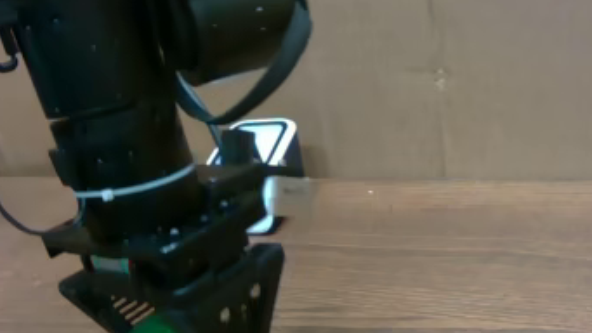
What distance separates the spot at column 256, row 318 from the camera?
11 inches
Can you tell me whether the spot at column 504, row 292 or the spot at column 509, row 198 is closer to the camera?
the spot at column 504, row 292
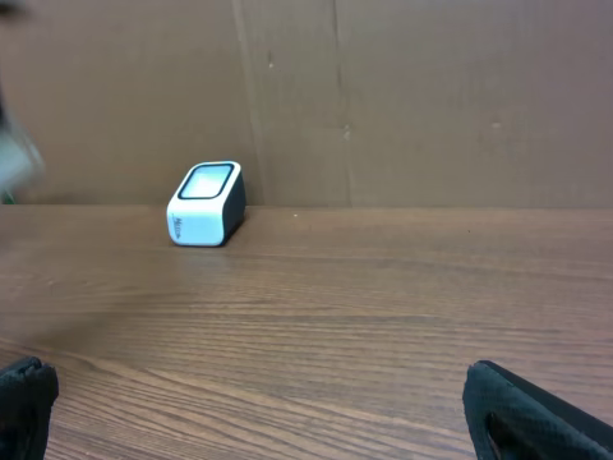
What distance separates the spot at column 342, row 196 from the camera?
26 inches
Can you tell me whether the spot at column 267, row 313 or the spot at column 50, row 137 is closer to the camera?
the spot at column 267, row 313
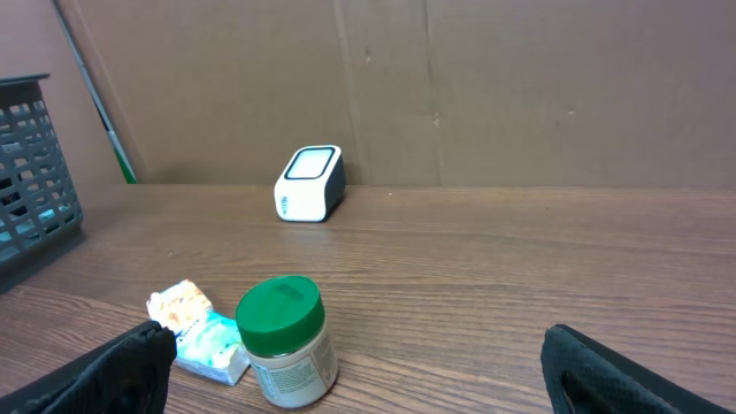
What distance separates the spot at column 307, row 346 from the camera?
11 inches
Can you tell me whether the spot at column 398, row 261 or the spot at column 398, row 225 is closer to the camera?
the spot at column 398, row 261
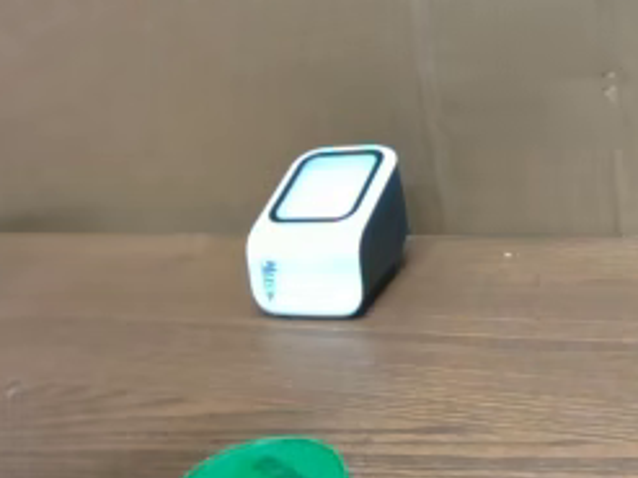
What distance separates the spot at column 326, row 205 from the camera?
24 inches
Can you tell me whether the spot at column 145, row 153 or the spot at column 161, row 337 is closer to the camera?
the spot at column 161, row 337
